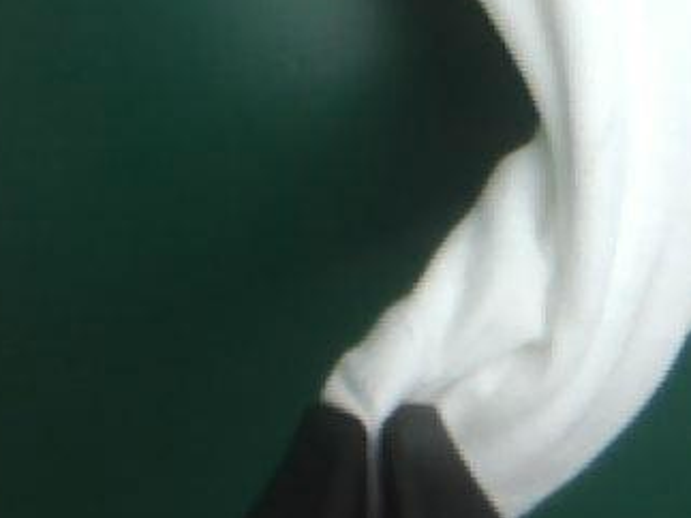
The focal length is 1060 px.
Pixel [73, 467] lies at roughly 7.4 inches from the camera.
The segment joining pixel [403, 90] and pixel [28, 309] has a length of 2.8 inches.
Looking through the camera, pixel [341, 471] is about 3.9 inches away.
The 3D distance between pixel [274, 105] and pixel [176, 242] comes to 1.1 inches.
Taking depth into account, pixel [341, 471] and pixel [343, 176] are 3.4 inches apart.
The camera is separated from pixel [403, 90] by 6.9 inches.
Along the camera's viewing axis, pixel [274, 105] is 6.8 inches out.
